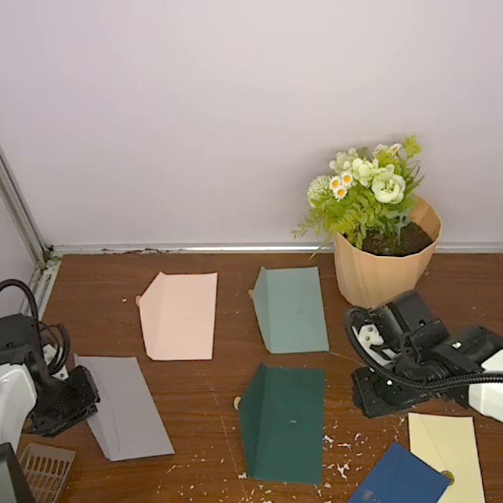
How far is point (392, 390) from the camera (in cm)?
71.0
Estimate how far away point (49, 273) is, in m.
1.24
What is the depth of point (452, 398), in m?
0.60
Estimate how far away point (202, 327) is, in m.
1.10
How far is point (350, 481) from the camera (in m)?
0.90
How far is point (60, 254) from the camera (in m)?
1.26
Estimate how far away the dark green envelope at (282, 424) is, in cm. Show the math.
Opposite edges: (239, 424), (324, 424)
Real size: about 14.8 cm
Apparent size = 324 - 239 = 85 px
Focal length: about 560 px
Depth = focal length * real size / apparent size = 560 * 14.8 / 85 = 97.5 cm
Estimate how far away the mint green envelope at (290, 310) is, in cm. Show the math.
Opposite edges: (257, 310), (324, 310)
Real size: about 13.8 cm
Apparent size = 324 - 257 = 67 px
Depth = focal length * real size / apparent size = 560 * 13.8 / 67 = 115.3 cm
